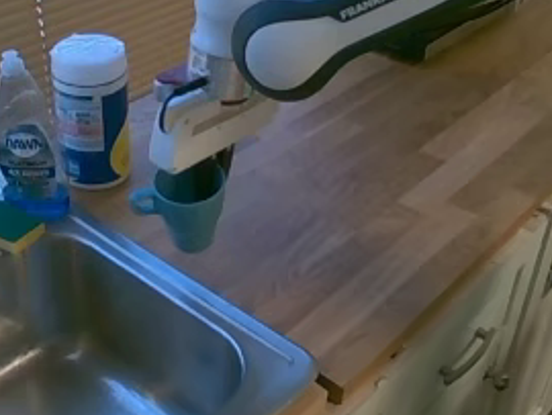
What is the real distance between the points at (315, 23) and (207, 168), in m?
0.28
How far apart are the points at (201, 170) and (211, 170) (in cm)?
1.2
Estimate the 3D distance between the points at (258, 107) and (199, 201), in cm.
13.2
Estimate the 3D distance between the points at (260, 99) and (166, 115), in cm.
15.8
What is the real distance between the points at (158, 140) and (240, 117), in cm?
12.0
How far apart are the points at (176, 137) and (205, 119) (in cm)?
4.9
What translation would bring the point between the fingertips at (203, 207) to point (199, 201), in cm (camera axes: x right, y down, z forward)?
-0.6, -0.8, -1.3
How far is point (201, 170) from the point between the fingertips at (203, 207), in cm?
6.5
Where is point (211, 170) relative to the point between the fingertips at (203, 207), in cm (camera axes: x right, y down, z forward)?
0.7, -4.6, -4.5
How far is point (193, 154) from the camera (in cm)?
89.1
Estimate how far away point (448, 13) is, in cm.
68.2
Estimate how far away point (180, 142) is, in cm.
86.3
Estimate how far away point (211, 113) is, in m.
0.89
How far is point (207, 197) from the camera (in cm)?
96.7
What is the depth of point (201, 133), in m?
0.89
